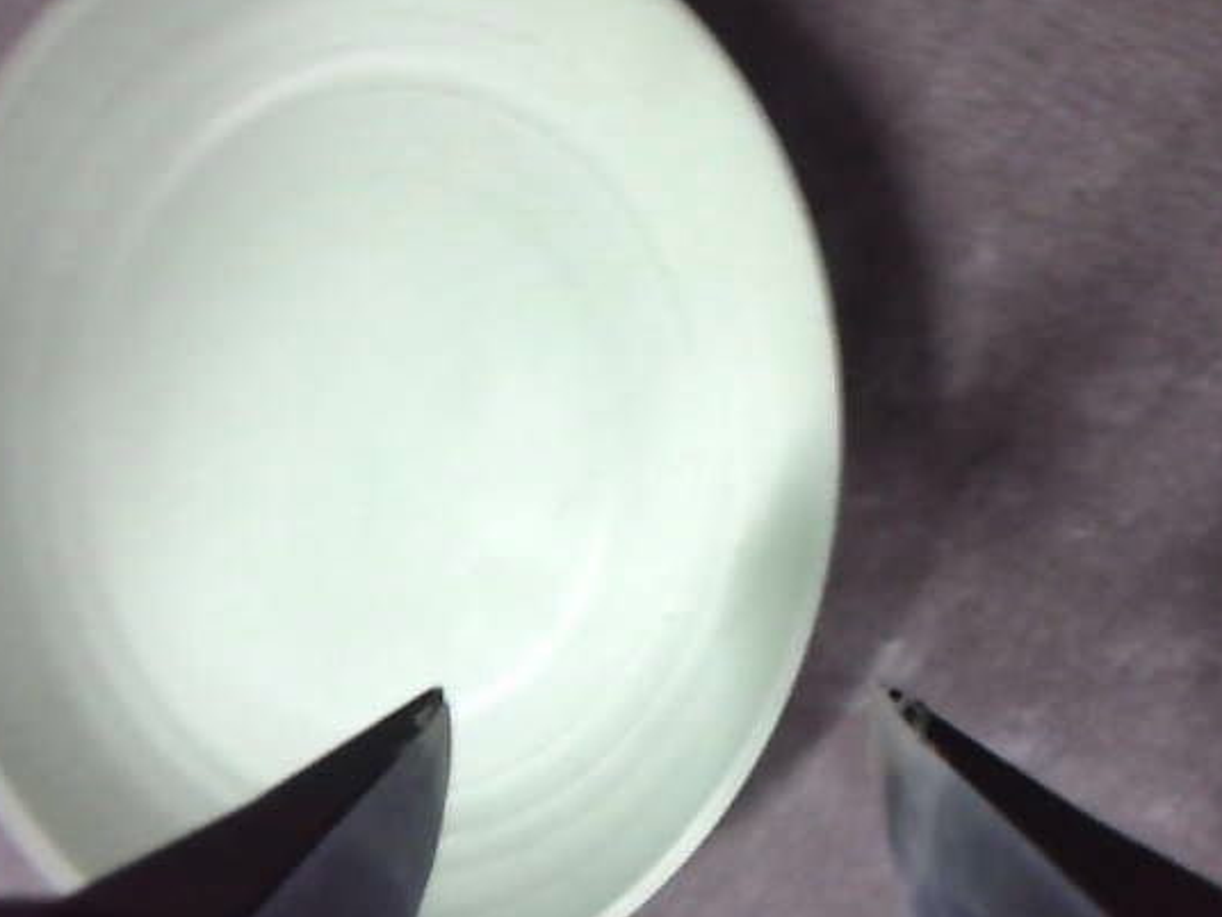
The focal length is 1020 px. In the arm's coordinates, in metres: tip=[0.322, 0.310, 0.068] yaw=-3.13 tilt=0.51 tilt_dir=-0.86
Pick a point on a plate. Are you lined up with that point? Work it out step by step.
Plate: pixel (368, 429)
Spot straight below the gripper: (740, 683)
Error right in the image ≈ -0.081 m
Error up in the image ≈ 0.044 m
Image right, in the arm's axes = (cos(yaw), sin(yaw)) = (cos(-3.13), sin(-3.13)) = (-1.000, -0.012)
Image up, in the arm's axes = (-sin(yaw), cos(yaw)) = (0.012, -1.000)
Move = error right · image right + error up · image up = -0.081 · (-1.000, -0.012) + 0.044 · (0.012, -1.000) = (0.082, -0.043) m
New position = tip + move = (0.322, 0.310) + (0.082, -0.043) = (0.404, 0.267) m
Distance to move = √(0.082² + (-0.043)²) = 0.093 m
Lined up (within 0.02 m)? 0.093 ≥ 0.02, so no
